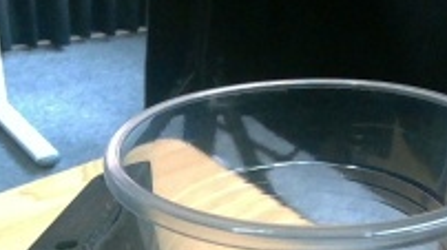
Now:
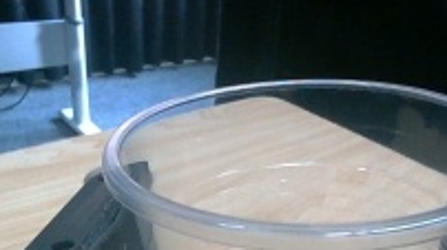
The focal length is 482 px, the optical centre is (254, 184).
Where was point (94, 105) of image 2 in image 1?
[13, 84]
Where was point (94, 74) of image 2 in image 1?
[14, 47]
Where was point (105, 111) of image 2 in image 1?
[26, 92]
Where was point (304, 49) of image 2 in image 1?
[238, 35]
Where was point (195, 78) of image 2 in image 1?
[129, 52]
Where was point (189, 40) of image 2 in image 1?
[121, 10]
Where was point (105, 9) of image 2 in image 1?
out of view
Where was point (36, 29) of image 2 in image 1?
out of view
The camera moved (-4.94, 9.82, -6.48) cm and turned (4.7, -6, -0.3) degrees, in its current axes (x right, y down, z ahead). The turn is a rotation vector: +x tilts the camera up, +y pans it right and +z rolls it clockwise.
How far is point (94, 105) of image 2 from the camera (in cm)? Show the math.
In image 1: (13, 84)
Lens distortion: small
With the camera's turn undone = (13, 84) rotated by (-4.7, 6, 0.3) degrees = (76, 127)
Shift in y = 127 - 105 = 22 px
Pixels from centre = 127 - 184 = -57 px
Depth = (focal length * move down - pixels from centre * move ahead) / shift = (482 * 9.82 - (-57) * (-6.48)) / 22 = (4733.24 - 369.36) / 22 = 4363.88 / 22 = 198.4 cm
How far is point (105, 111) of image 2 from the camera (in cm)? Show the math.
In image 1: (26, 92)
Lens distortion: small
With the camera's turn undone = (26, 92) rotated by (-4.7, 6, 0.3) degrees = (88, 134)
Shift in y = 134 - 111 = 23 px
Pixels from centre = 134 - 184 = -50 px
Depth = (focal length * move down - pixels from centre * move ahead) / shift = (482 * 9.82 - (-50) * (-6.48)) / 23 = (4733.24 - 324) / 23 = 4409.24 / 23 = 191.7 cm
